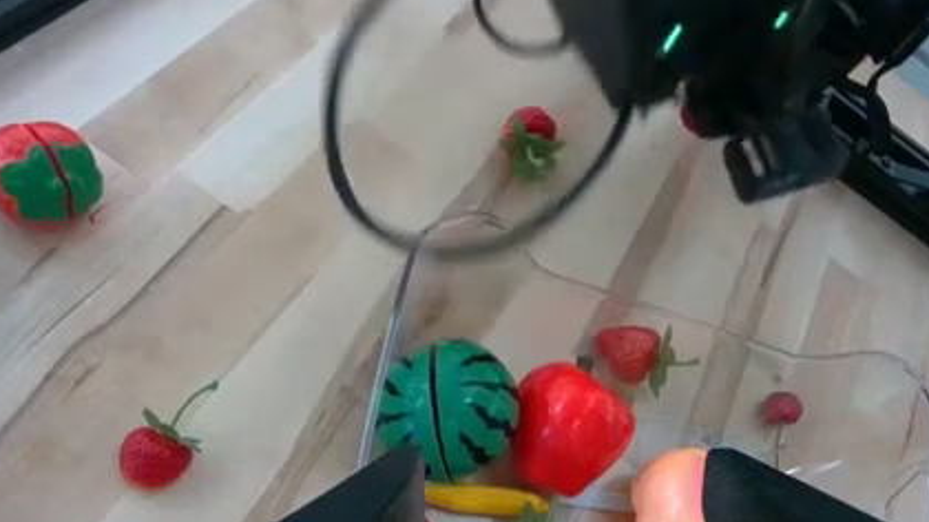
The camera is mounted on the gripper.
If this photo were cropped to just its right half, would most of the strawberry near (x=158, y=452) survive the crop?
no
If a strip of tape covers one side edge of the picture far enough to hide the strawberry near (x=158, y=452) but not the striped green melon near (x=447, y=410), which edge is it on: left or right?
left
